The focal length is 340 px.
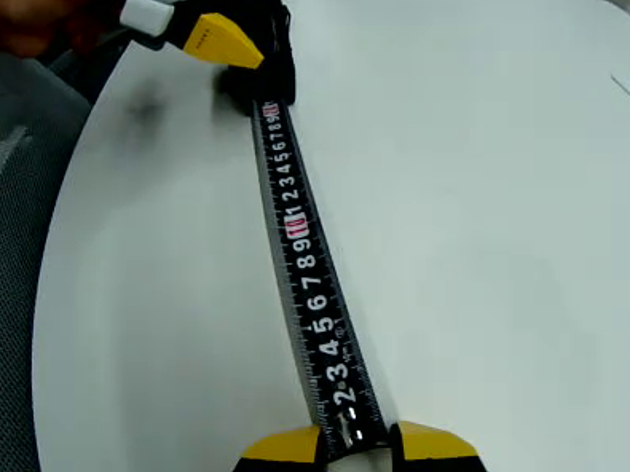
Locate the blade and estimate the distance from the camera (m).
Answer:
(310, 257), 0.154 m

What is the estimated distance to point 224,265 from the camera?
0.554 feet

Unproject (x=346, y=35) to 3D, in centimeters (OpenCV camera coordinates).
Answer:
(2.5, -20.0, 29.3)

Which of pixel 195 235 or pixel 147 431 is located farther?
pixel 195 235

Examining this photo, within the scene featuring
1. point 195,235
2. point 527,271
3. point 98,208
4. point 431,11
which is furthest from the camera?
point 431,11

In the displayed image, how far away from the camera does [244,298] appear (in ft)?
0.52

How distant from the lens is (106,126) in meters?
0.28

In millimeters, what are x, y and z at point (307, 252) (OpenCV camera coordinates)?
(-4, 8, 156)

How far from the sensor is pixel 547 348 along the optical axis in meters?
0.12

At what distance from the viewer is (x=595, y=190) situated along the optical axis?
0.16m

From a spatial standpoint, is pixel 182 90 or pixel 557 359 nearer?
pixel 557 359

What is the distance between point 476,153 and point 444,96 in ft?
0.21

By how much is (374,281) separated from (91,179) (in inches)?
9.38

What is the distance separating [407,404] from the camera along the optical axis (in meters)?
0.12

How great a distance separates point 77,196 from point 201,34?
6.37 inches

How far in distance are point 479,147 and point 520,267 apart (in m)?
0.09

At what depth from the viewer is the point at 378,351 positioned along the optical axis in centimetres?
13.5

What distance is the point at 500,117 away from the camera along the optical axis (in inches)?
8.09
